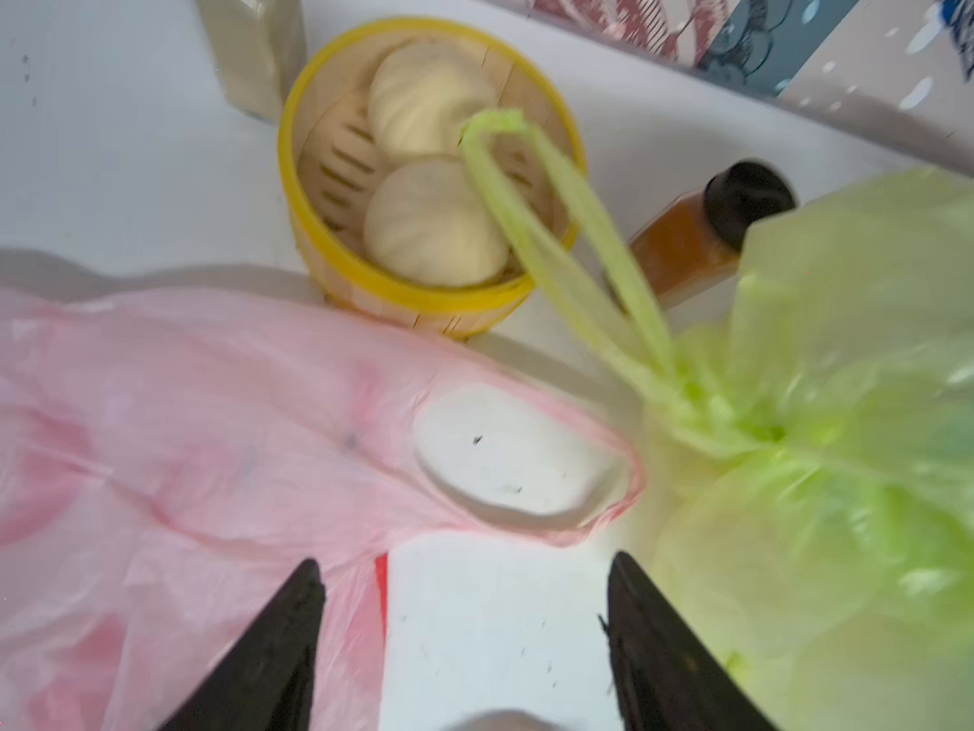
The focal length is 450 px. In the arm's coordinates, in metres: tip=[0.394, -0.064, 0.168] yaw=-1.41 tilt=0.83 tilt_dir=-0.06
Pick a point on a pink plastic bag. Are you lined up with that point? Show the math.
Pink plastic bag: at (92, 470)
Going straight down, the gripper lands at: (390, 527)
Gap right in the image ≈ -0.140 m
Gap up in the image ≈ 0.026 m
Image right, in the arm's axes = (cos(yaw), sin(yaw)) = (cos(-1.41), sin(-1.41)) = (0.160, -0.987)
Image up, in the arm's axes = (-sin(yaw), cos(yaw)) = (0.987, 0.160)
Move = gap right · image right + gap up · image up = -0.140 · (0.160, -0.987) + 0.026 · (0.987, 0.160) = (0.003, 0.142) m
Goal = tip + move = (0.394, -0.064) + (0.003, 0.142) = (0.397, 0.078) m
Distance to move = √(0.003² + 0.142²) = 0.142 m
Lined up (within 0.02 m)? 0.142 ≥ 0.02, so no
